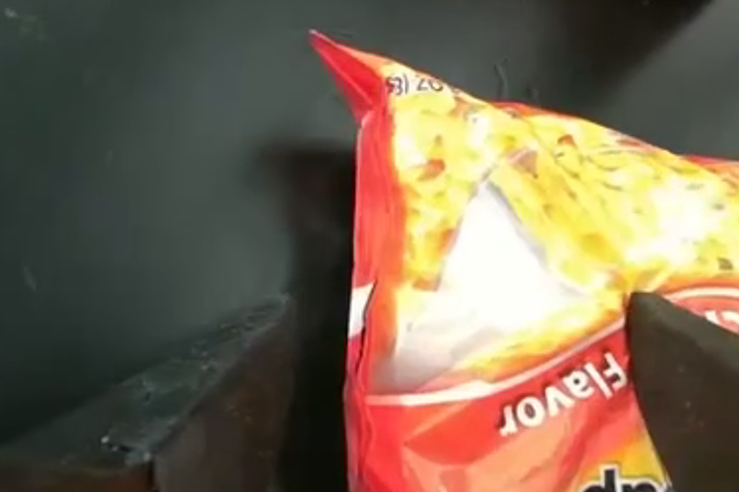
Prompt: gripper has to go left to reach the packet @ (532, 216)? Write 1 for yes and 0 for no.
Response: 0

Prompt: Which one, up or down in the camera frame, makes the tool point straight at the packet?
Response: Shift up, then it points at the packet.

